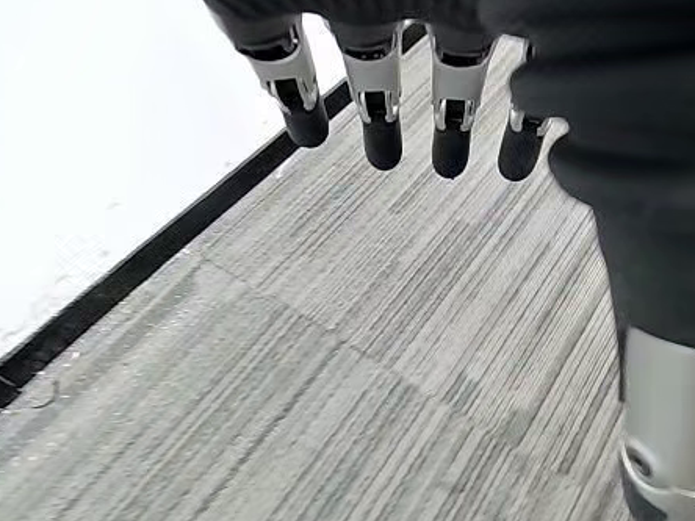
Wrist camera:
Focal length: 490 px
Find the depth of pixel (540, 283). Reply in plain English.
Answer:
It's about 607 mm away.
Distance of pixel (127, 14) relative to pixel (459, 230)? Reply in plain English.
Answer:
It comes to 489 mm.
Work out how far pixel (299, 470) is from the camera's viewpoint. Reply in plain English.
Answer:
Depth: 534 mm.
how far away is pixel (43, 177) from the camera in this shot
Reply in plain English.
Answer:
Approximately 643 mm.
